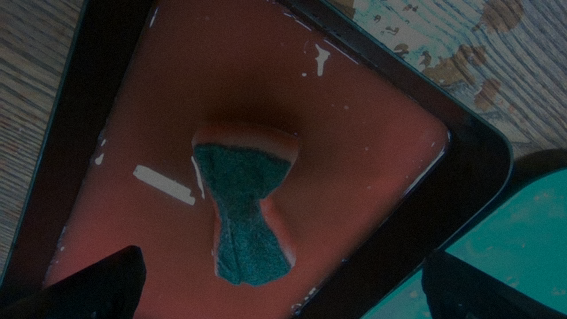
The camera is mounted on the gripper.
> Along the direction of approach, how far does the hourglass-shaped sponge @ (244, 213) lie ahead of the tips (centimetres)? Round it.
5
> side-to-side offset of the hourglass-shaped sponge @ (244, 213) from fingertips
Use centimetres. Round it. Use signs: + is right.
-2
